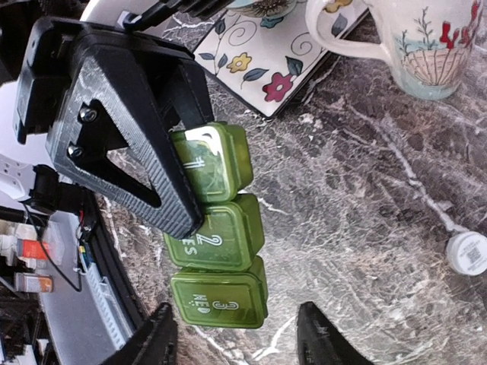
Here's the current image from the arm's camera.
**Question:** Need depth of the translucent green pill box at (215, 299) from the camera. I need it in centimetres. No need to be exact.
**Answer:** It's roughly 10 cm from the lens.

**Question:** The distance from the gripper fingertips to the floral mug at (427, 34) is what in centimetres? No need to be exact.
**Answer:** Looks like 18 cm.

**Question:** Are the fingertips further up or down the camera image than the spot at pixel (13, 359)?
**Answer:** The fingertips are further up in the camera image.

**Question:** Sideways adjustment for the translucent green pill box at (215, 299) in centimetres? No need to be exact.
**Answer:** 1 cm to the left to line up with the translucent green pill box at (215, 299).

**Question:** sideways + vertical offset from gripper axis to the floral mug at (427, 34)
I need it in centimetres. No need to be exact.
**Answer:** To line the gripper up with the floral mug at (427, 34) in its own frame, it should move 11 cm to the right and 12 cm up.

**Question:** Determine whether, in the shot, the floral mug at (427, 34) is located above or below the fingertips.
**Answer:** In the shot, the floral mug at (427, 34) is above the fingertips.

